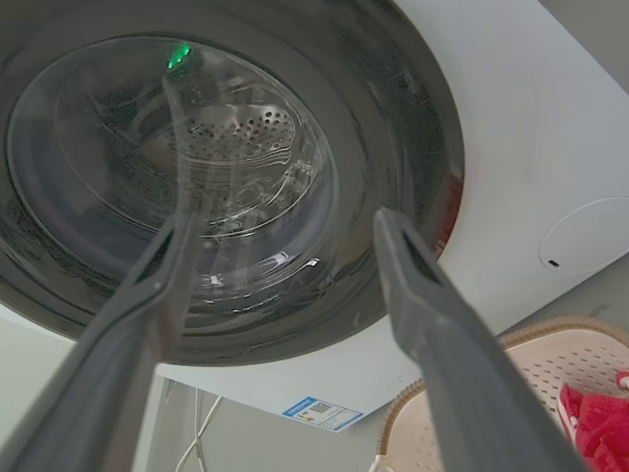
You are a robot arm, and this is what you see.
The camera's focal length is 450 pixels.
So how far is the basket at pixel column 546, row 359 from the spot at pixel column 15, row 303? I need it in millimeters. Best guess: 549 mm.
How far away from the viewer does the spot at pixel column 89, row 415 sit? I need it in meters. About 0.066 m from the camera.
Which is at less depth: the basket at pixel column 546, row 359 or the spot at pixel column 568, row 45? The spot at pixel column 568, row 45 is closer to the camera.
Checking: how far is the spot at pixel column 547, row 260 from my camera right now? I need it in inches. Maybe 21.0 in.
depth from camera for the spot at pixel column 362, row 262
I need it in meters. Roughly 0.454 m from the viewpoint.
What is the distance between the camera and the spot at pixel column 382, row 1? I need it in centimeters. The spot at pixel column 382, row 1 sits about 29.1 cm away.
